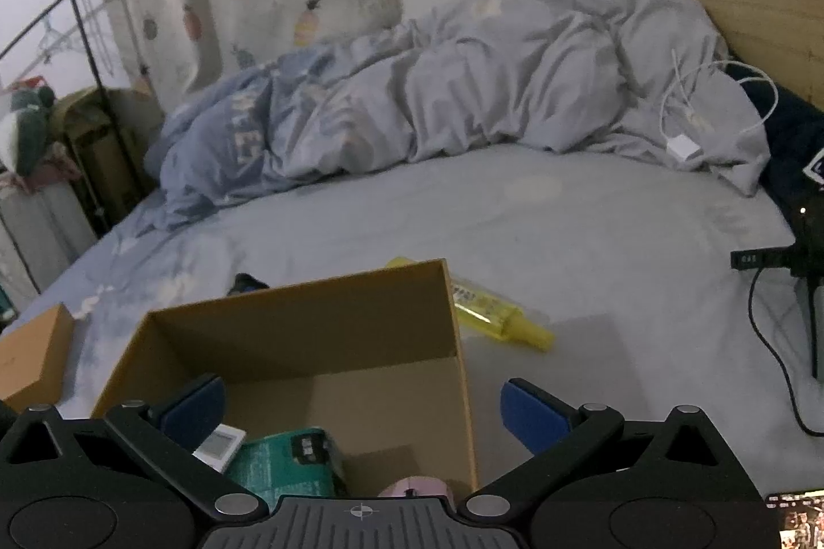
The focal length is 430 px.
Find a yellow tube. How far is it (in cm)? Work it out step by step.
Location: (499, 320)
Endpoints: (489, 335), (506, 301)
Span in the image = sqrt((506 - 489)^2 + (335 - 301)^2) = 38 px
True span: about 3.8 cm
Distance = focal length * true span / span in the image = 430 * 3.8 / 38 = 43.0 cm
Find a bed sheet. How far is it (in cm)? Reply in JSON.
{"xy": [568, 249], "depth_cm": 50.0}
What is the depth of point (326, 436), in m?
0.310
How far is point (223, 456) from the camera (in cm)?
29.5
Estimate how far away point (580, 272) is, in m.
0.456
